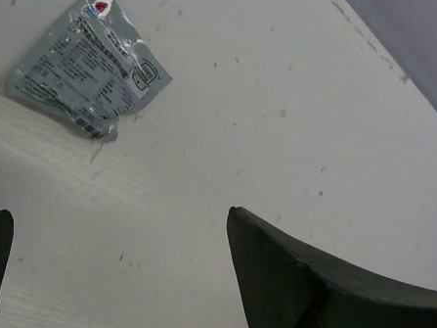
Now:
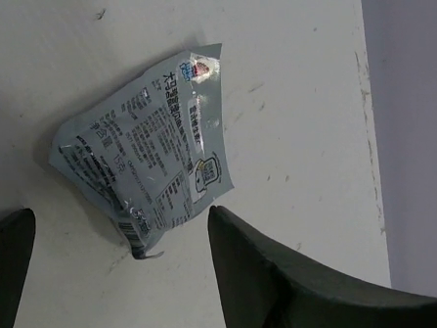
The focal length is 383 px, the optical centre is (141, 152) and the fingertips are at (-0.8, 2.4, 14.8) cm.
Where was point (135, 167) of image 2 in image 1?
[70, 83]
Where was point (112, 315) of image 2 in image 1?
[108, 188]
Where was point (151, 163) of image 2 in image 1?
[82, 77]
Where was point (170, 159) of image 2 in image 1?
[97, 71]
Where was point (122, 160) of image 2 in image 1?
[59, 81]
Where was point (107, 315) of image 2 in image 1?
[103, 188]
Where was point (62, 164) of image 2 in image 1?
[21, 95]
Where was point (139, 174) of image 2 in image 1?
[75, 86]
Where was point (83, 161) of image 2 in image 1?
[33, 89]
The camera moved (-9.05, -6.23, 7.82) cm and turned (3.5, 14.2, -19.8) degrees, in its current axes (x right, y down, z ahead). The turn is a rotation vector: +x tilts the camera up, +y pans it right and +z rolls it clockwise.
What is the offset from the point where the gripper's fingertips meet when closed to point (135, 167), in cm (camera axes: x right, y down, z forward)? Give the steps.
Match in image 1: (70, 83)
Lens distortion: small
Corrected for the turn = (70, 83) rotated by (-3.5, -14.2, 19.8) degrees = (-5, 64)
Disparity in x = -5 - 135 = -140 px
Pixels from centre = -5 - 141 = -146 px
Depth = (focal length * move right - pixels from centre * move ahead) / disparity = (383 * (-9.05) - (-146) * 7.82) / (-140) = (-3466.15 - (-1141.72)) / (-140) = -2324.43 / (-140) = 16.6 cm
Right of the camera = (x - centre x) * depth / focal length = (135 - 141) * 16.6 / 383 = -0.3 cm
Down from the camera = (y - centre y) * depth / focal length = (167 - 152) * 16.6 / 383 = 0.7 cm
Offset = (right, down, depth) - fingertips = (-0.3, 0.7, 16.6) - (-0.8, 2.4, 14.8) = (0.5, -1.7, 1.8) cm
Between the fingers? no
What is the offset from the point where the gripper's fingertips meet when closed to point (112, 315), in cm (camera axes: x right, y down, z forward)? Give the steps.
Match in image 1: (108, 188)
Lens distortion: small
Corrected for the turn = (108, 188) rotated by (-3.5, -14.2, 19.8) degrees = (-6, 183)
Disparity in y = 183 - 315 = -132 px
Pixels from centre = 183 - 152 = 31 px
Depth = (focal length * move down - pixels from centre * move ahead) / disparity = (383 * (-6.23) - 31 * 7.82) / (-132) = (-2386.09 - 242.42) / (-132) = -2628.51 / (-132) = 19.9 cm
Right of the camera = (x - centre x) * depth / focal length = (112 - 141) * 19.9 / 383 = -1.5 cm
Down from the camera = (y - centre y) * depth / focal length = (315 - 152) * 19.9 / 383 = 8.5 cm
Offset = (right, down, depth) - fingertips = (-1.5, 8.5, 19.9) - (-0.8, 2.4, 14.8) = (-0.7, 6.1, 5.1) cm
Between the fingers? no
